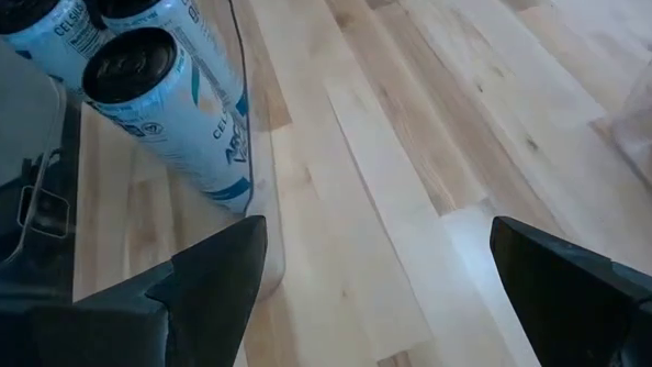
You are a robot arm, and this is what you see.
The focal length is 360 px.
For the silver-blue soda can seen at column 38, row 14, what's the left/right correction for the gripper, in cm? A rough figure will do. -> About 20 cm left.
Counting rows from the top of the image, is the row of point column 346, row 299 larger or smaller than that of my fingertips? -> The row number is larger for point column 346, row 299.
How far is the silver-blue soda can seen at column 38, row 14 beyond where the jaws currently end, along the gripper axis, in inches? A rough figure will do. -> About 6 in.
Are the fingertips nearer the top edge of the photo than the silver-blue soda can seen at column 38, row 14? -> No.
